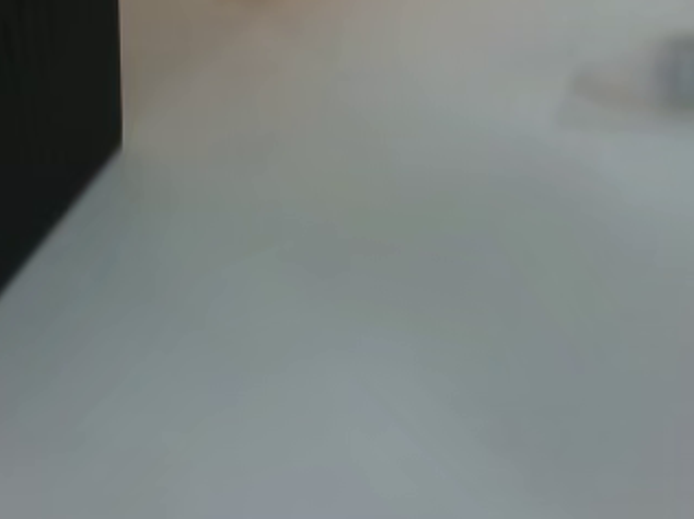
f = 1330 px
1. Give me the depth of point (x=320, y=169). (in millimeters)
Approx. 296 mm
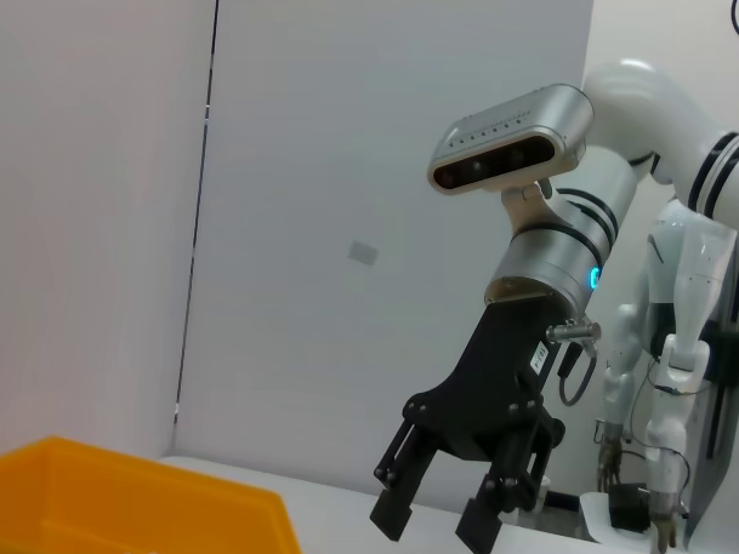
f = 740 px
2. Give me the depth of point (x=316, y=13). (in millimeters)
Approx. 808 mm
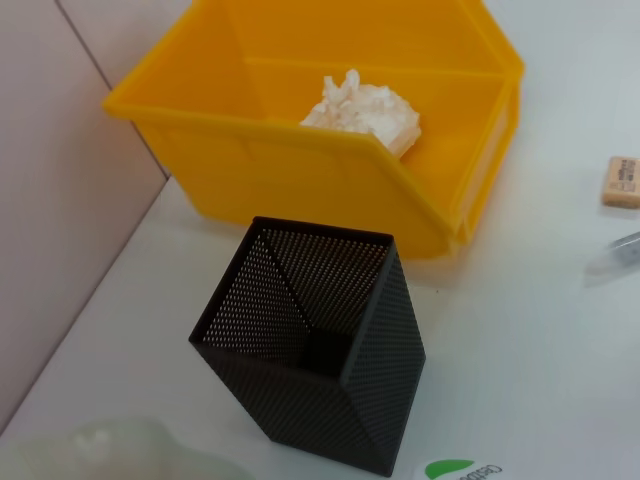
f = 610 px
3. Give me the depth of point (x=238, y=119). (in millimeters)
Approx. 330 mm
